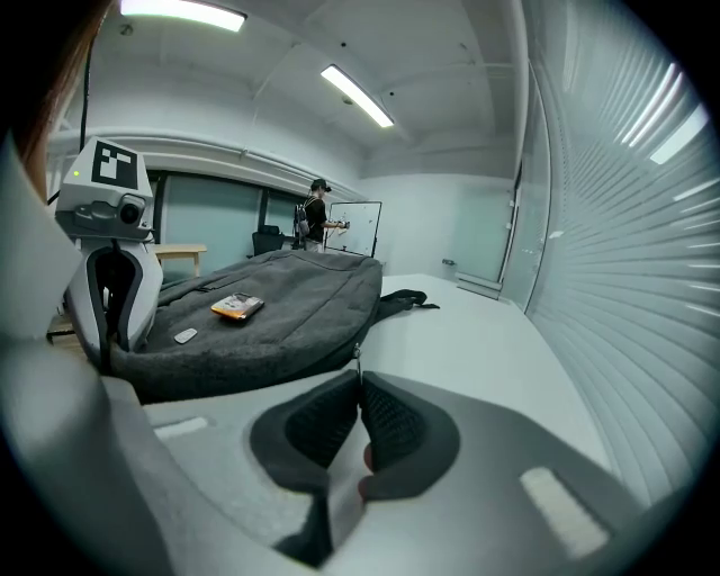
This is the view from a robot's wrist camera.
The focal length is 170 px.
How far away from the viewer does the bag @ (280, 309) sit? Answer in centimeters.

About 19.6 cm from the camera.

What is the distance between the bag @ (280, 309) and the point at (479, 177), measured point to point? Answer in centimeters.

Estimated: 333.5 cm.

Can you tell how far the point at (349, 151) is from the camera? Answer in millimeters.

Around 3201 mm.

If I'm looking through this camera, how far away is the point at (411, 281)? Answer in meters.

I'd estimate 0.727 m.

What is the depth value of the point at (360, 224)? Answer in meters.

It's 2.873 m away.

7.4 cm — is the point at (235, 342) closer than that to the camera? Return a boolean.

false

